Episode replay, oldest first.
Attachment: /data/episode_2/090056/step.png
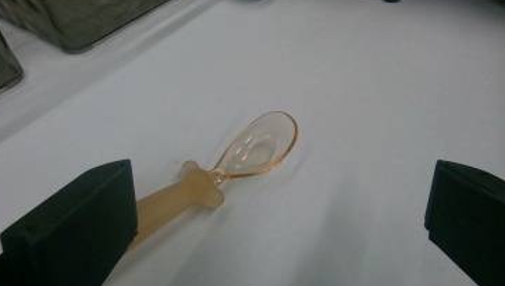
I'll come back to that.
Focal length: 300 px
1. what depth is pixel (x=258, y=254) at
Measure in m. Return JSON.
{"result_m": 0.128}
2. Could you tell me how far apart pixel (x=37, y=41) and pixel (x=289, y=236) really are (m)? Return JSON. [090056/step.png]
{"result_m": 0.203}
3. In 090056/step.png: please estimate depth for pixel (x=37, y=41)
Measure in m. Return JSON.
{"result_m": 0.199}
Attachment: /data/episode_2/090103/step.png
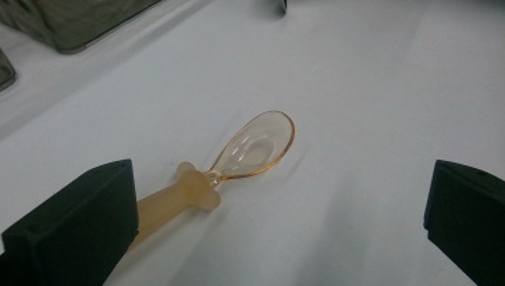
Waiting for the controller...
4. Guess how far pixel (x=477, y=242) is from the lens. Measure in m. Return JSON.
{"result_m": 0.067}
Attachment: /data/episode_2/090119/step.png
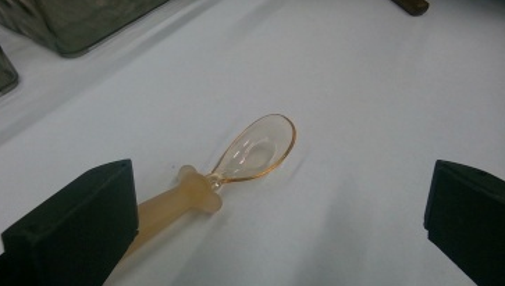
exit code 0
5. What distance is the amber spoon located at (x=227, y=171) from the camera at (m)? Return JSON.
{"result_m": 0.152}
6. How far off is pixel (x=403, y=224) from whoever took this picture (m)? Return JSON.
{"result_m": 0.144}
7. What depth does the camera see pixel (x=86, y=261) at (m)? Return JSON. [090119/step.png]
{"result_m": 0.063}
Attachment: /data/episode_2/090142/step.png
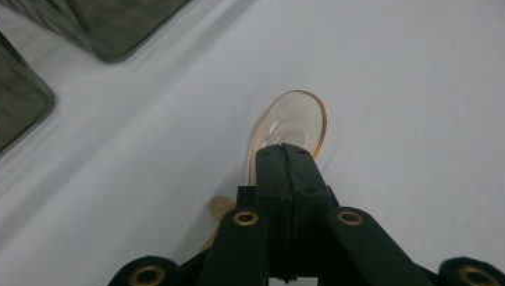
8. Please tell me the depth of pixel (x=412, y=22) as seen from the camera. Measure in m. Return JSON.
{"result_m": 0.167}
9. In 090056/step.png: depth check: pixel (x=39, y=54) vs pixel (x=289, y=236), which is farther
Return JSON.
{"result": "pixel (x=39, y=54)"}
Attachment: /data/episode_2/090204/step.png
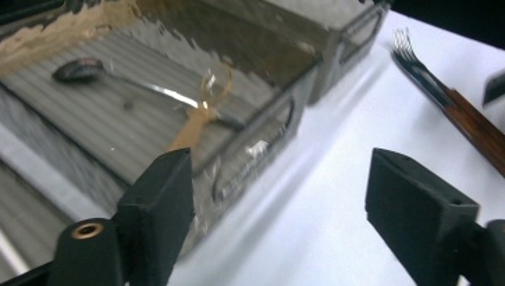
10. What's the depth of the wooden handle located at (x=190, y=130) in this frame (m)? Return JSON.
{"result_m": 0.252}
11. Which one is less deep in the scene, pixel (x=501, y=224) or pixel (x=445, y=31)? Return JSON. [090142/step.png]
{"result": "pixel (x=501, y=224)"}
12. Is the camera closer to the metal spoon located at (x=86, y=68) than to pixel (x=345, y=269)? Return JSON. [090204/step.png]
{"result": false}
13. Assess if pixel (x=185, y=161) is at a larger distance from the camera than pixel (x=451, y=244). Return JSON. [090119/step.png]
{"result": true}
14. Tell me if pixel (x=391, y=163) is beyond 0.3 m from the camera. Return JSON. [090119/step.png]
{"result": false}
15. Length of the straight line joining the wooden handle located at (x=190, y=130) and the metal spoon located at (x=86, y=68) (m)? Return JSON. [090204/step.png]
{"result_m": 0.119}
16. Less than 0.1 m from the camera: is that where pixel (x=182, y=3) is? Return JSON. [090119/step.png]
{"result": false}
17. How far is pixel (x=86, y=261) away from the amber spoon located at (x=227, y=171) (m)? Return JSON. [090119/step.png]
{"result_m": 0.093}
